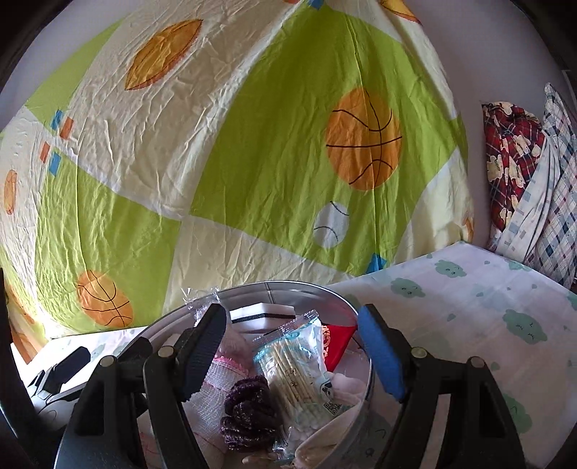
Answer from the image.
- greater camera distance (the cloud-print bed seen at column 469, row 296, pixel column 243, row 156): Pixel column 243, row 156
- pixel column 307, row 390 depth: 5 inches
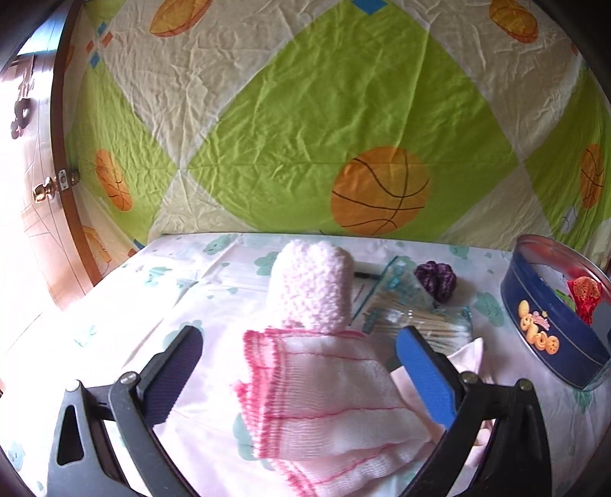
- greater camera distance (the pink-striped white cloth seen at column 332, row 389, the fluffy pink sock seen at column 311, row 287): The fluffy pink sock
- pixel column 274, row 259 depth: 14 inches
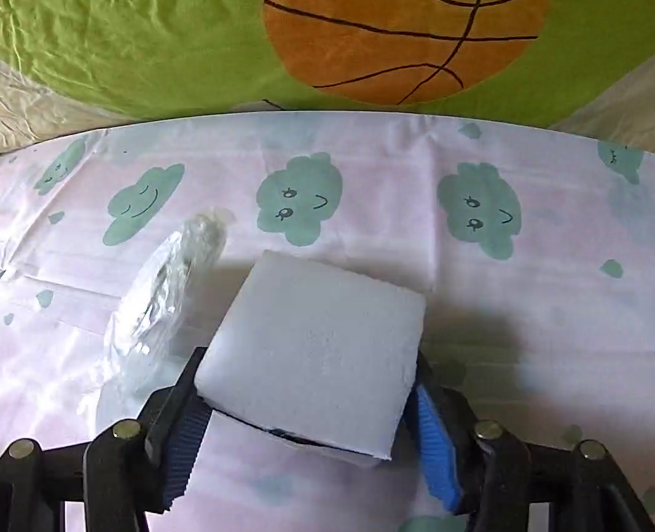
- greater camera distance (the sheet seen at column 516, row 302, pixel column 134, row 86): Pixel column 134, row 86
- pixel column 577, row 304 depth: 5 inches
